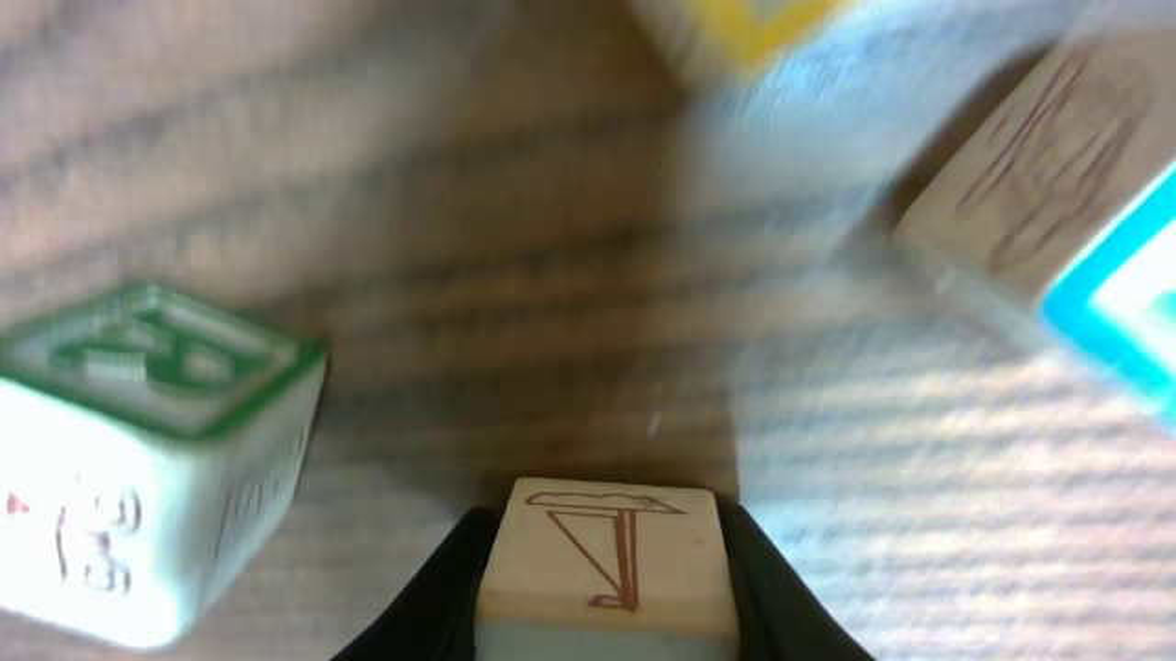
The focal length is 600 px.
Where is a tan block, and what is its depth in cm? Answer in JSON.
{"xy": [607, 579], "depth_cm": 7.5}
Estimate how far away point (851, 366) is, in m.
0.09
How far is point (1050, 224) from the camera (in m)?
0.05
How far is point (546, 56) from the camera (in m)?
0.07
